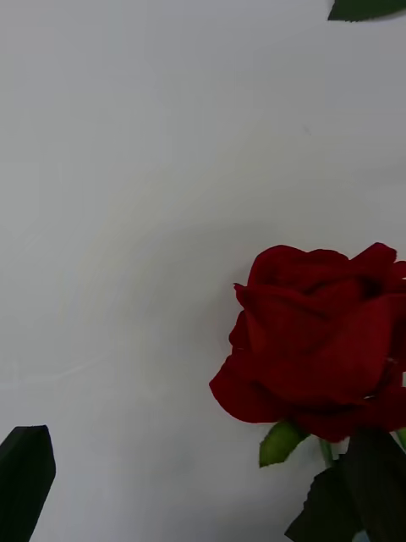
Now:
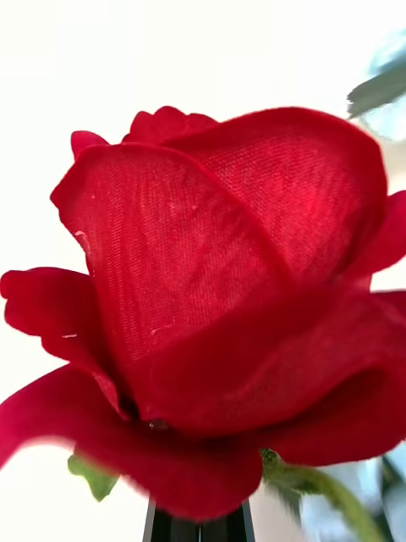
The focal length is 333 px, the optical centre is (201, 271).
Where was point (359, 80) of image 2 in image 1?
out of view
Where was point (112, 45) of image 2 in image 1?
[288, 73]
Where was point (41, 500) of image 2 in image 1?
[132, 536]
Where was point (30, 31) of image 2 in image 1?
[208, 49]
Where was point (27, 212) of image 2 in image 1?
[173, 228]
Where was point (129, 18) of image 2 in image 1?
[310, 48]
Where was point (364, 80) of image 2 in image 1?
out of view
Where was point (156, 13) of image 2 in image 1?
[339, 47]
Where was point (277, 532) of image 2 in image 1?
out of view
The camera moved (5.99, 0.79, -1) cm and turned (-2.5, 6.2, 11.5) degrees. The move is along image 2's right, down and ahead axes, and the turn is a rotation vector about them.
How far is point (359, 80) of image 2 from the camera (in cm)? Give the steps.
Same point in image 1: out of view, so can't triangulate
Depth by eye ≈ 21.3 cm
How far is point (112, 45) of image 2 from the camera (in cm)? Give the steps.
Same point in image 1: (288, 73)
Lens distortion: small
Without the rotation = (288, 73) rotated by (2.5, -6.2, -11.5) degrees = (210, 46)
Shift in x = 210 − 112 = 98 px
Pixels from centre = 210 − 201 = 9 px
Depth = (focal length × move right − pixels from centre × move ahead) / shift = (333 × 5.99 − 9 × (-1)) / 98 = (1994.67 − (-9)) / 98 = 2003.67 / 98 = 20.4 cm
